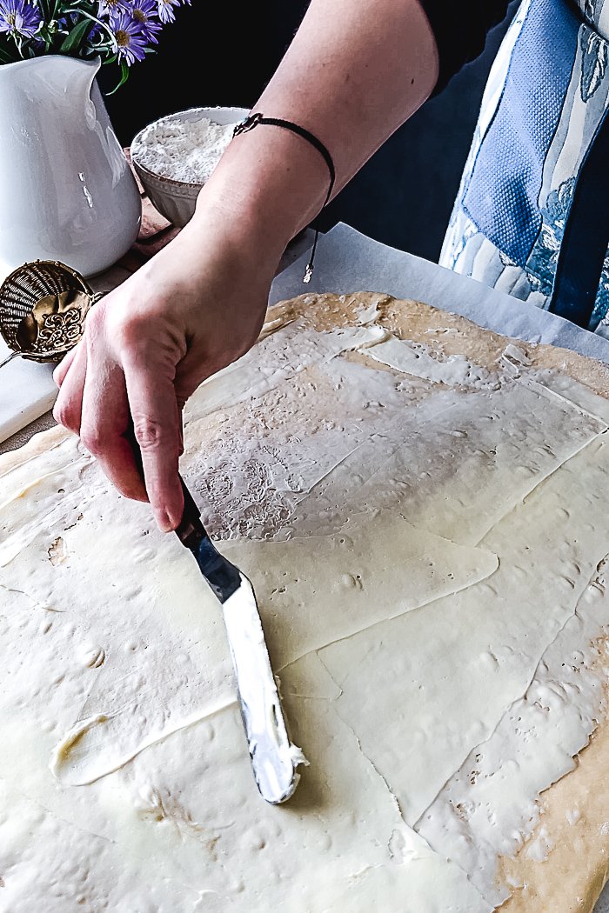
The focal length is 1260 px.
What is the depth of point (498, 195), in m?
0.79
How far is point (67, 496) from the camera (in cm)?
64.5
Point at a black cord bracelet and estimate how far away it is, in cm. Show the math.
Pixel: (313, 143)
Endpoints: (275, 116), (310, 279)
Span in the image = sqrt((310 - 275)**2 + (279 - 116)**2) = 167 px
Physical span ~ 8.7 cm
Distance = focal length * physical span / span in the image = 1260 * 8.7 / 167 = 65.6 cm
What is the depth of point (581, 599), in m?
0.61
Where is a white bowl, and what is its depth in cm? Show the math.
Pixel: (169, 187)
Endpoints: (156, 208), (206, 108)
Span in the image = sqrt((206 - 156)**2 + (208 - 108)**2) = 112 px
Physical span ~ 7.5 cm
Distance = focal length * physical span / span in the image = 1260 * 7.5 / 112 = 84.4 cm
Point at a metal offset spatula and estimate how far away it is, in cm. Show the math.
Pixel: (243, 656)
Endpoints: (130, 426), (290, 796)
Span in the image = sqrt((290 - 130)**2 + (796 - 426)**2) = 403 px
Physical span ~ 17.9 cm
Distance = focal length * physical span / span in the image = 1260 * 17.9 / 403 = 56.0 cm
